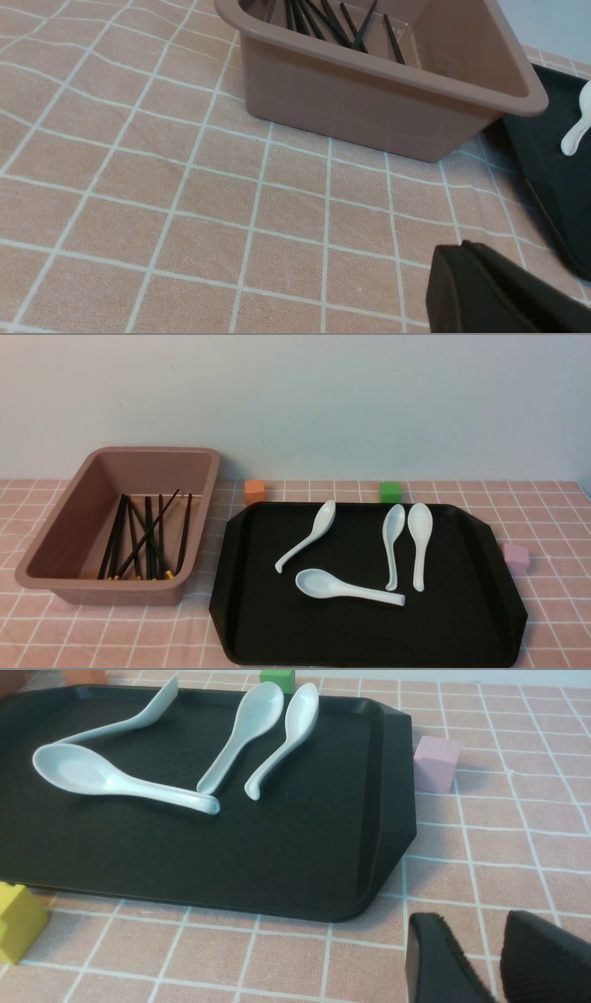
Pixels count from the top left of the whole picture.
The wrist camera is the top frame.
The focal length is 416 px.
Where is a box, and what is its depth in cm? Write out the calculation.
Location: (359, 101)
Opposite edges: (244, 80), (539, 80)
Size in the image = 539 − 244 = 295 px
Real size ≈ 20.8 cm
Depth = focal length × real size / size in the image = 416 × 20.8 / 295 = 29.3 cm
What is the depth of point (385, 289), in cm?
24.9
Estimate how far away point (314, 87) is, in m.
0.281
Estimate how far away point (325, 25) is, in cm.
45.3
